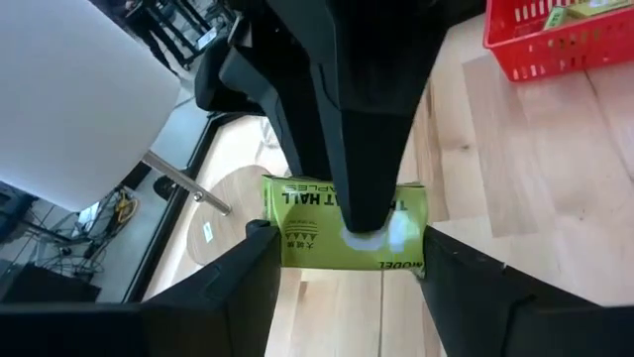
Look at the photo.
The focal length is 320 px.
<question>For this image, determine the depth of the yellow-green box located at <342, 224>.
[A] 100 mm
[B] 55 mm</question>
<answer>A</answer>
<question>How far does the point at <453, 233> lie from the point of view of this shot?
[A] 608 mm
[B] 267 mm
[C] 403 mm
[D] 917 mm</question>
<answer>B</answer>
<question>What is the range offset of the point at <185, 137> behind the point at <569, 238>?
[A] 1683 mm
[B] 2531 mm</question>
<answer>B</answer>
